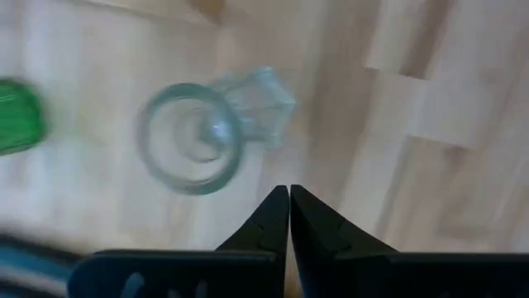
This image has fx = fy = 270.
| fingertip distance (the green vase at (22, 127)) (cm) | 23.7 |
